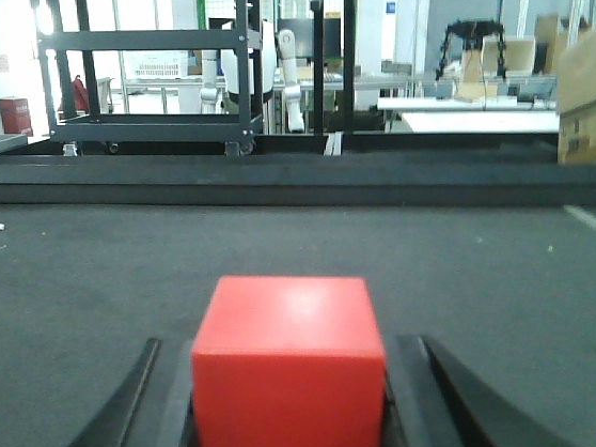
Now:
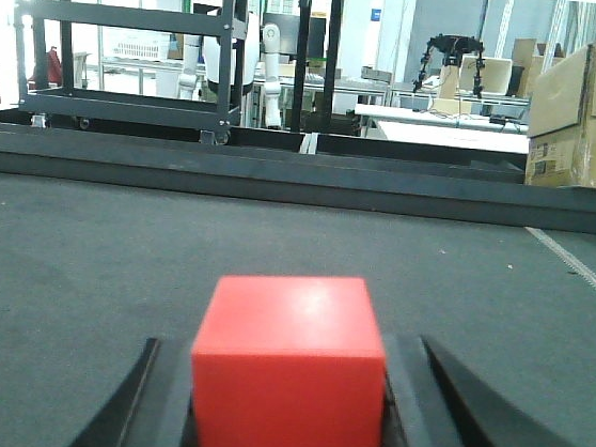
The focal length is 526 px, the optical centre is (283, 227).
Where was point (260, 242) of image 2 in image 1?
[292, 247]
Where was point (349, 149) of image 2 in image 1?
[374, 145]
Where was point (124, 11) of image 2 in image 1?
[141, 34]
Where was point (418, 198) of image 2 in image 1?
[448, 188]
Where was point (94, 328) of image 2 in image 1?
[139, 347]
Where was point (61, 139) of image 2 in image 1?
[92, 166]
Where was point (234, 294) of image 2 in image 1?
moved
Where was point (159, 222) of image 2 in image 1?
[193, 238]
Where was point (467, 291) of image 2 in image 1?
[507, 278]
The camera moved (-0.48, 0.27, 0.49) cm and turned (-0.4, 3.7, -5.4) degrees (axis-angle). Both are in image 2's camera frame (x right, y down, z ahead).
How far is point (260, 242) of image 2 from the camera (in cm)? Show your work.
Match in image 1: (292, 247)
Lens distortion: small
With the camera's turn undone = (292, 247) rotated by (0.4, -3.7, 5.4) degrees = (256, 243)
Parallax in x = 256 − 260 = -4 px, too small to triangulate
Depth by eye ≈ 78.9 cm
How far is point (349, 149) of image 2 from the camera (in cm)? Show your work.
Match in image 1: (374, 145)
Lens distortion: small
With the camera's turn undone = (374, 145) rotated by (0.4, -3.7, 5.4) degrees = (347, 149)
Parallax in x = 347 − 349 = -2 px, too small to triangulate
Depth by eye ≈ 174.8 cm
